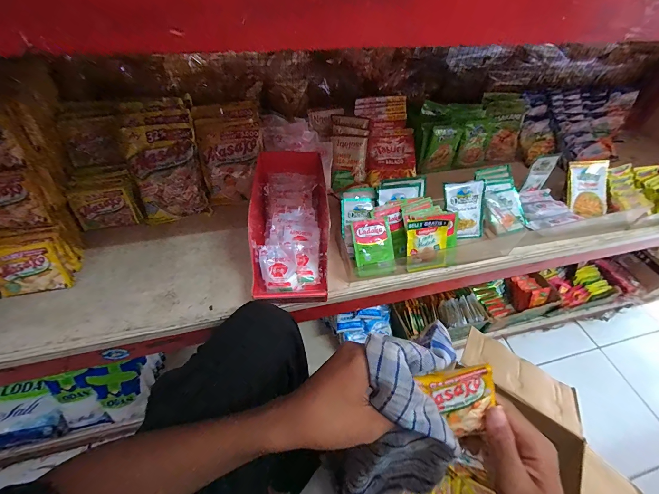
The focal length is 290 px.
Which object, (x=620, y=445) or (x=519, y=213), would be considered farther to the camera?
(x=620, y=445)

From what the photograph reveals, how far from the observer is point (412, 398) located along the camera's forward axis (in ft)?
0.809

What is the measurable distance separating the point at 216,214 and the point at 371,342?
0.426m

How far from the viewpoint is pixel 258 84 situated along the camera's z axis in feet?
1.997

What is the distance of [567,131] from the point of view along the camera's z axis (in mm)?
747

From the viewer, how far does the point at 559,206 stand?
1.967ft

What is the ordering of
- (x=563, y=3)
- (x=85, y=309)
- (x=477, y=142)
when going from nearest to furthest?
(x=563, y=3), (x=85, y=309), (x=477, y=142)

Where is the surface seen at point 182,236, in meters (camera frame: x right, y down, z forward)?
(-0.267, -0.019, 0.533)

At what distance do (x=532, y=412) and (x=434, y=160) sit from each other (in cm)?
55.3

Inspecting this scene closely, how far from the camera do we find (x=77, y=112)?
0.528 meters

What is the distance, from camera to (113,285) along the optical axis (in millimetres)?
463

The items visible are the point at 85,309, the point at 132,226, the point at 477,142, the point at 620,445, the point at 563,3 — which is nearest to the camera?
the point at 563,3

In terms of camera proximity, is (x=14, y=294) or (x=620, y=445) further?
(x=620, y=445)

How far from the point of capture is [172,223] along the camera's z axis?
54.5 centimetres

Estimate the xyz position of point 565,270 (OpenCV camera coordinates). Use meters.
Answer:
(0.826, 0.084, 1.021)

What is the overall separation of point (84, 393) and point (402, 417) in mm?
777

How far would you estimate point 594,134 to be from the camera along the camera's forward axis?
30.06 inches

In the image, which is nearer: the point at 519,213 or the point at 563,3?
the point at 563,3

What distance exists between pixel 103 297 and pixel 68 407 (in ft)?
1.462

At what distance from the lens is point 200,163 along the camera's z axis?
0.547 m

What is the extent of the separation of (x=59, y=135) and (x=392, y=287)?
0.630m

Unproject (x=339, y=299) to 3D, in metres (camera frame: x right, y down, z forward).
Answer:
(0.017, 0.084, 0.471)

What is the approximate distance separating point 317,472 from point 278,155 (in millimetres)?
730
